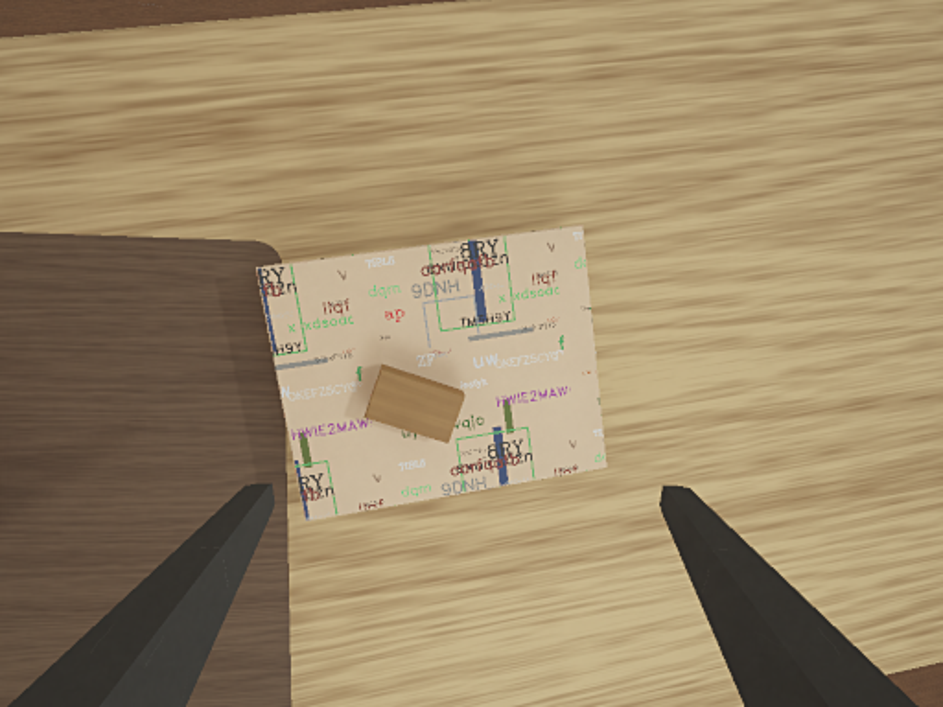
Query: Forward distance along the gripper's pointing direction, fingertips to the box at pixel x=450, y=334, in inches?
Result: 7.5 inches
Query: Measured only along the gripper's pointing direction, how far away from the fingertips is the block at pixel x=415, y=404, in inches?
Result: 6.5 inches
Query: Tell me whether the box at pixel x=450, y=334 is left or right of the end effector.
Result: left
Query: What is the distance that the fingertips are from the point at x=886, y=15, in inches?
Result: 16.9 inches
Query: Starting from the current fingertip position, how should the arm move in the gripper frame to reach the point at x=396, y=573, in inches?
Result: 1.9 inches left / 7.9 inches down / 7.5 inches forward
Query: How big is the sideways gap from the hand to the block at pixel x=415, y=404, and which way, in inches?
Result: 1.1 inches left
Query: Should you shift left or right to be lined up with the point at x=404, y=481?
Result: left
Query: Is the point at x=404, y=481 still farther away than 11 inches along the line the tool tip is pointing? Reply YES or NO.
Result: NO
